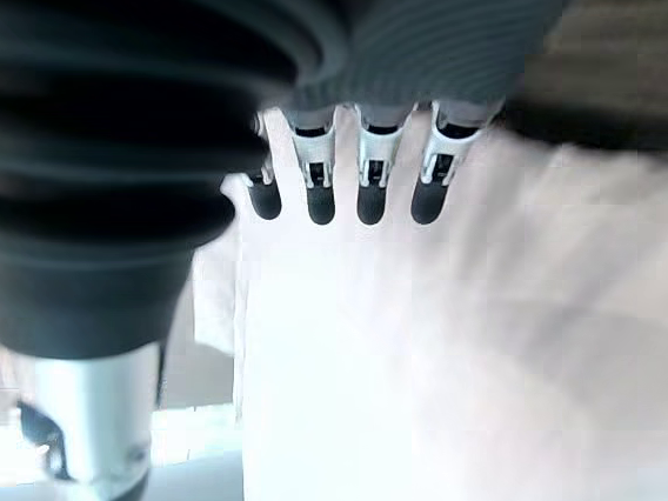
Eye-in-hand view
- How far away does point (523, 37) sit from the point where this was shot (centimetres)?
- 7.7 centimetres
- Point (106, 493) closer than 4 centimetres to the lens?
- no
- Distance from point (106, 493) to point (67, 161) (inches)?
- 3.1 inches
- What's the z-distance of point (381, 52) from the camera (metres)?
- 0.075 metres
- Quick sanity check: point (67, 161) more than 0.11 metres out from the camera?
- no
